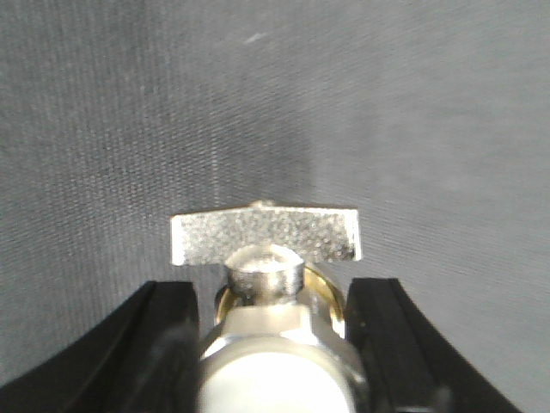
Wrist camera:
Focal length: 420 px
Input: the depth at the small silvery metal valve at <279, 352> (inches)? Reply in plain English.
Output: The depth is 3.1 inches.
Input: Need depth of pixel <320, 362> from the camera. In inches, please. Reply in plain English.
Output: It's roughly 3.1 inches from the lens.
Input: which one is more distant pixel <253, 58> or pixel <375, 359>
Reply in plain English.
Output: Pixel <253, 58> is the more distant one.
Input: depth of pixel <174, 59>
In inches, please. Reply in plain English.
Output: Pixel <174, 59> sits about 6.1 inches away.
Input: what is distance of pixel <129, 347> to the camera
In inches, please. Reply in plain English.
Output: Maybe 3.2 inches.
Input: Tell me the distance from the camera to pixel <139, 117>. In inches, please. Reply in plain English.
Output: Pixel <139, 117> sits about 6.2 inches away.
